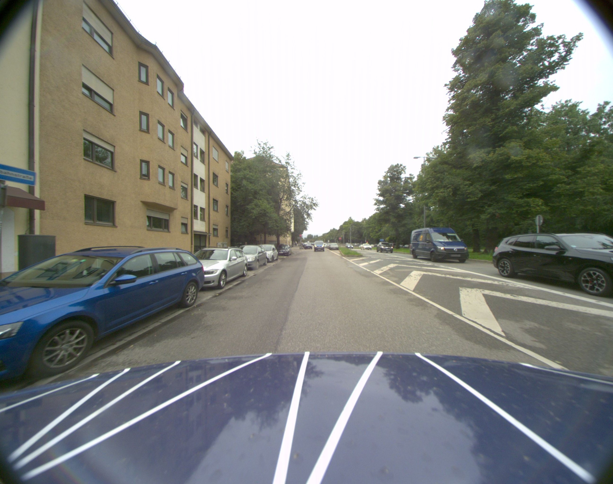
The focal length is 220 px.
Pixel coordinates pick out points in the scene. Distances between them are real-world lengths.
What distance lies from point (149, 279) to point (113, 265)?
0.63 metres

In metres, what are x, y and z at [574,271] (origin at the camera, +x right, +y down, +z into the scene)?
(7.40, 0.76, 5.97)

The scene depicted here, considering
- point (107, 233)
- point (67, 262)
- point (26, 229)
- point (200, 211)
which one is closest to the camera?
point (67, 262)

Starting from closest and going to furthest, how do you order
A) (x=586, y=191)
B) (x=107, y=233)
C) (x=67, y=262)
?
(x=67, y=262) → (x=107, y=233) → (x=586, y=191)

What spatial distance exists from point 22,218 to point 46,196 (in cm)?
114

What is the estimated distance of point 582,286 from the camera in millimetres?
5678

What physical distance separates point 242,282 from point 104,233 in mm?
7072

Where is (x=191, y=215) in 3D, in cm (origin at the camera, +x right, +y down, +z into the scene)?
(-975, -242, 1808)

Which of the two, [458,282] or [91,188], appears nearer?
[458,282]

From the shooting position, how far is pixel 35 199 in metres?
7.45

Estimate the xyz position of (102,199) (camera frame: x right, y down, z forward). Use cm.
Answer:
(-954, -210, 1003)

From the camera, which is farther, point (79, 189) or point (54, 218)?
point (79, 189)

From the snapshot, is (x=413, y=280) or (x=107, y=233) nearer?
(x=413, y=280)

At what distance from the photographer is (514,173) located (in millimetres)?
19400

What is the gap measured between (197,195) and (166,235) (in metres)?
6.18

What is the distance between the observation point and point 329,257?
2268cm

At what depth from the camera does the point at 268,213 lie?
23.7 m

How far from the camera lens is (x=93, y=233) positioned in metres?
9.55

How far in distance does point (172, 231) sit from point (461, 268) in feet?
62.0

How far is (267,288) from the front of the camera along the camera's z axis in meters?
8.18

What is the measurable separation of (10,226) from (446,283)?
14922 mm

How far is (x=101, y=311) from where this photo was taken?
3.12m

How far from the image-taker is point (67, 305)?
112 inches
